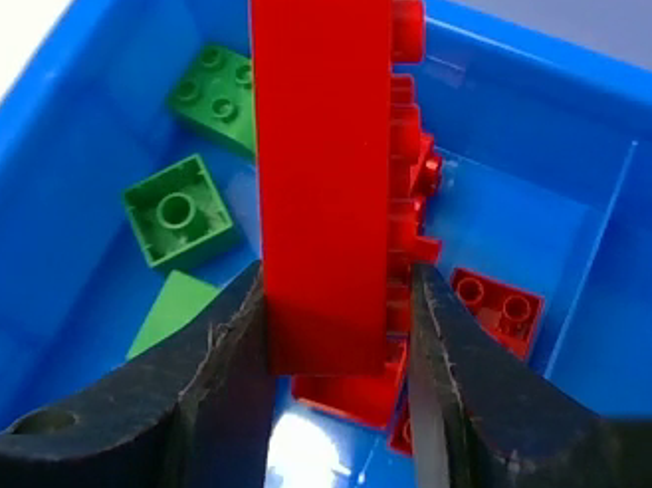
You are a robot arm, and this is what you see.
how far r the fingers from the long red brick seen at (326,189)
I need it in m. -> Approx. 0.039 meters
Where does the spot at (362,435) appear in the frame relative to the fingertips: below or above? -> Below
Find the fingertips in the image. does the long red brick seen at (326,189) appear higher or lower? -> Higher
